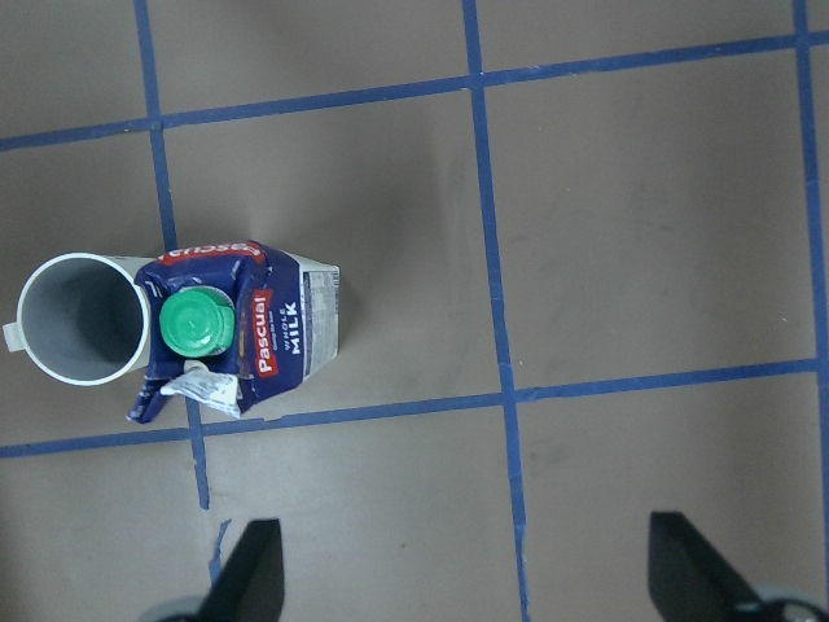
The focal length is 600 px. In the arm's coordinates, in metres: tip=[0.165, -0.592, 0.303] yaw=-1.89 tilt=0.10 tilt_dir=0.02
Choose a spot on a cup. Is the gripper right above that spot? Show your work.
Cup: at (82, 327)
Where the gripper would land: (448, 380)
Offset right in the picture ~ -0.259 m
Offset up in the picture ~ 0.048 m
Picture right, in the arm's axes = (cos(yaw), sin(yaw)) = (cos(-1.89), sin(-1.89)) = (-0.314, -0.949)
Picture up, in the arm's axes = (-sin(yaw), cos(yaw)) = (0.949, -0.314)
Move = offset right * picture right + offset up * picture up = -0.259 * (-0.314, -0.949) + 0.048 * (0.949, -0.314) = (0.127, 0.231) m
Goal = tip + move = (0.165, -0.592) + (0.127, 0.231) = (0.292, -0.361) m
Length of the move = sqrt(0.127**2 + 0.231**2) = 0.264 m
Lined up (within 0.02 m)? 0.264 >= 0.02, so no
